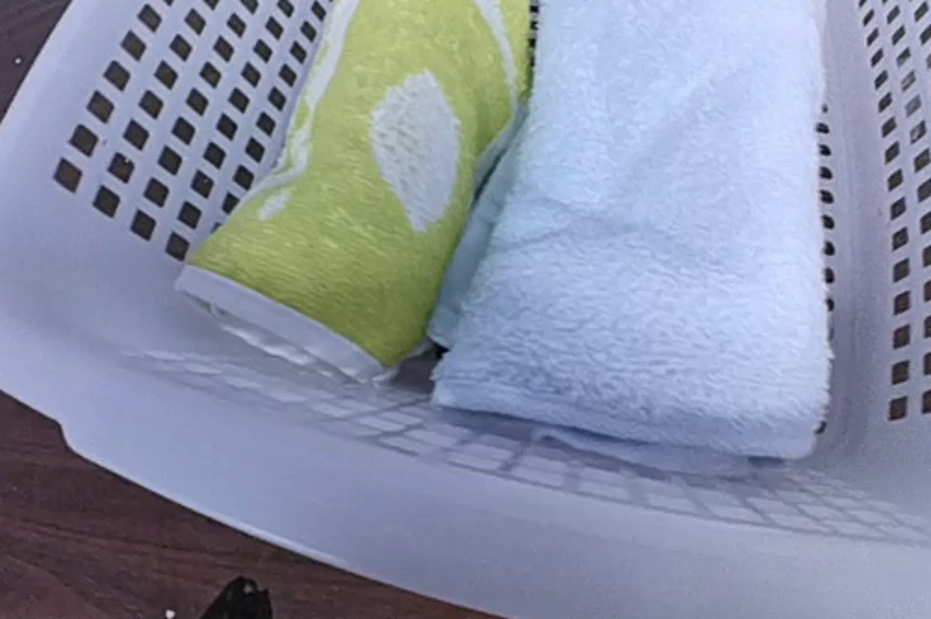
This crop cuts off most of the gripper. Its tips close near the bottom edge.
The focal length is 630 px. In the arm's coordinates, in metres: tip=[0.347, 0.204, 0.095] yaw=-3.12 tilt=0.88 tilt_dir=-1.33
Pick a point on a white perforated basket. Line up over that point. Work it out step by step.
White perforated basket: pixel (149, 113)
Going straight down, the gripper lands at: (476, 579)
Gap right in the picture ≈ -0.070 m
Gap up in the picture ≈ 0.119 m
Picture right, in the arm's axes = (cos(yaw), sin(yaw)) = (cos(-3.12), sin(-3.12)) = (-1.000, -0.022)
Picture up, in the arm's axes = (-sin(yaw), cos(yaw)) = (0.022, -1.000)
Move = gap right × picture right + gap up × picture up = -0.070 × (-1.000, -0.022) + 0.119 × (0.022, -1.000) = (0.073, -0.117) m
Goal = tip + move = (0.347, 0.204) + (0.073, -0.117) = (0.420, 0.087) m
Distance to move = √(0.073² + (-0.117)²) = 0.138 m
Lined up already (within 0.02 m)? 0.138 ≥ 0.02, so no
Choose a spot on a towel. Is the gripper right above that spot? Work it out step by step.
Towel: pixel (321, 271)
Going straight down, the gripper lands at: (476, 579)
Gap right in the picture ≈ -0.022 m
Gap up in the picture ≈ 0.072 m
Picture right, in the arm's axes = (cos(yaw), sin(yaw)) = (cos(-3.12), sin(-3.12)) = (-1.000, -0.022)
Picture up, in the arm's axes = (-sin(yaw), cos(yaw)) = (0.022, -1.000)
Move = gap right × picture right + gap up × picture up = -0.022 × (-1.000, -0.022) + 0.072 × (0.022, -1.000) = (0.024, -0.072) m
Goal = tip + move = (0.347, 0.204) + (0.024, -0.072) = (0.371, 0.132) m
Distance to move = √(0.024² + (-0.072)²) = 0.076 m
Lined up (within 0.02 m)? 0.076 ≥ 0.02, so no
